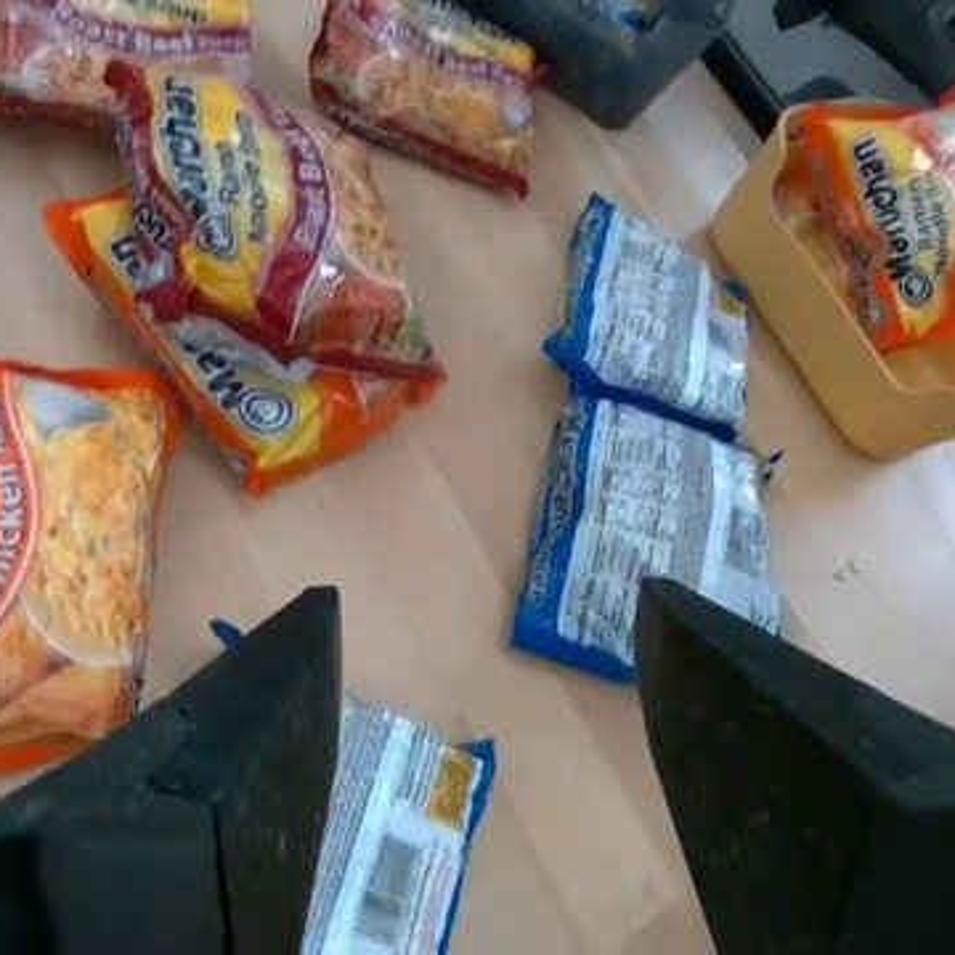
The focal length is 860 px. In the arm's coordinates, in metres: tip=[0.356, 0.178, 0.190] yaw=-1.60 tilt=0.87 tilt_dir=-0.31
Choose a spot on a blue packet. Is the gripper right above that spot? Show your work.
Blue packet: pixel (396, 799)
Where the gripper would land: (237, 798)
Offset right in the picture ~ 0.047 m
Offset up in the picture ~ -0.002 m
Picture right, in the arm's axes = (cos(yaw), sin(yaw)) = (cos(-1.60), sin(-1.60)) = (-0.029, -1.000)
Picture up, in the arm's axes = (-sin(yaw), cos(yaw)) = (1.000, -0.029)
Move = offset right * picture right + offset up * picture up = 0.047 * (-0.029, -1.000) + (-0.002) * (1.000, -0.029) = (-0.003, -0.047) m
Goal = tip + move = (0.356, 0.178) + (-0.003, -0.047) = (0.353, 0.131) m
Distance to move = sqrt((-0.003)**2 + (-0.047)**2) = 0.047 m
Lined up (within 0.02 m)? 0.047 >= 0.02, so no
